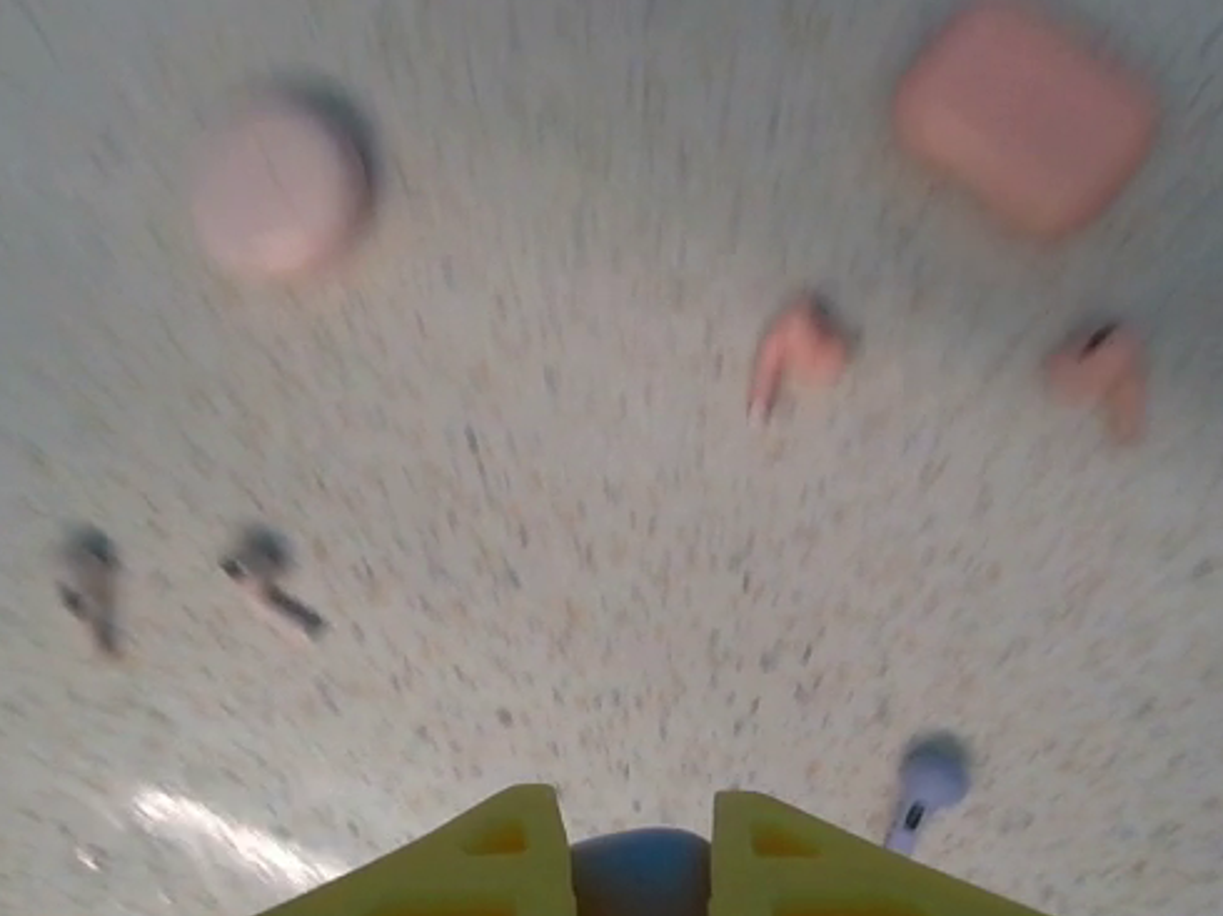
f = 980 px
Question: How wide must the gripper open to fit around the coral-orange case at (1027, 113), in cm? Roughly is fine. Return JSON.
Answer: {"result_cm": 6}

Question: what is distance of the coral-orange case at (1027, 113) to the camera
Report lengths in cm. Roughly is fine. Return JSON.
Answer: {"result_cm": 23}

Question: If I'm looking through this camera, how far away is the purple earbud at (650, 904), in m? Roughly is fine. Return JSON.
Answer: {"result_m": 0.08}

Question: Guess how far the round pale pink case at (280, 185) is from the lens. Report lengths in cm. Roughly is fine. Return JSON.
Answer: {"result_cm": 25}

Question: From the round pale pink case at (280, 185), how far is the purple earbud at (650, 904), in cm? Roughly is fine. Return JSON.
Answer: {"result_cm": 22}

